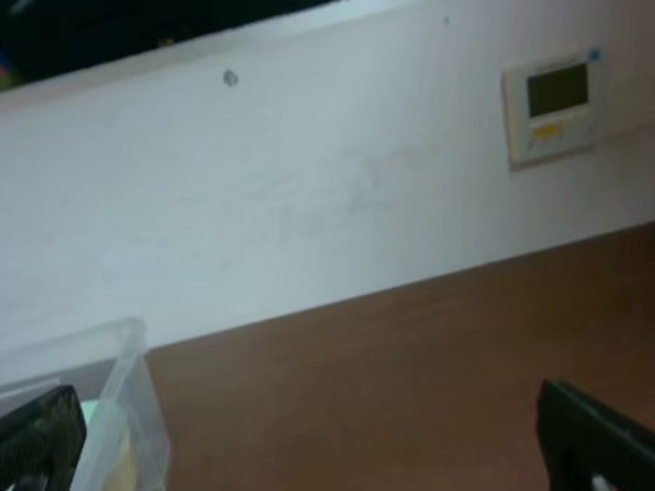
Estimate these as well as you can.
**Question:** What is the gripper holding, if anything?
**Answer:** Nothing, it looks empty

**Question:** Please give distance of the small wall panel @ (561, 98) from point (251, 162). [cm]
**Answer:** 41.3 cm

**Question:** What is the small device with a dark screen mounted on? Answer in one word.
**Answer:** Wall

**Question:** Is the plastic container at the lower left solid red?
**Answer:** No, the plastic container is clear and see-through.

